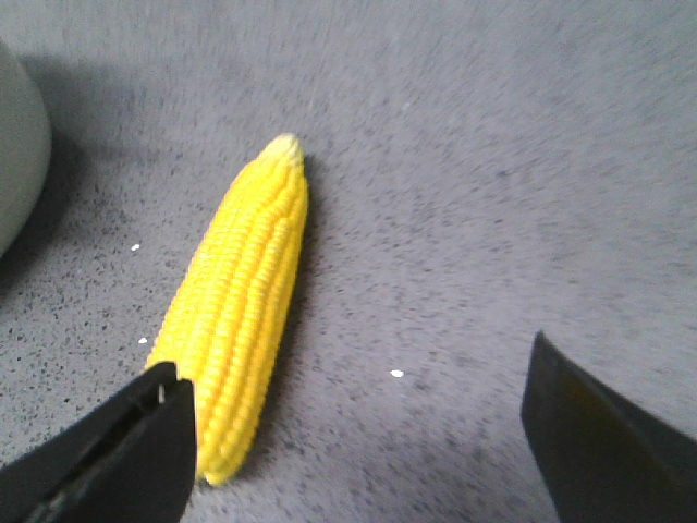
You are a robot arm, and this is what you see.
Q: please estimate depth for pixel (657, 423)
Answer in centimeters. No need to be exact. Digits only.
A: 8
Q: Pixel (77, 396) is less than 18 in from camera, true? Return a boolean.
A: true
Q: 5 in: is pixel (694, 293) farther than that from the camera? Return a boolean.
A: true
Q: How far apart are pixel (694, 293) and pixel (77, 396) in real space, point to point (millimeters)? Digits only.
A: 299
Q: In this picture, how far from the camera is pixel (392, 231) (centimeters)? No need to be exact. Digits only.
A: 30
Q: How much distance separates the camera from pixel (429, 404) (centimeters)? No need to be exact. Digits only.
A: 24
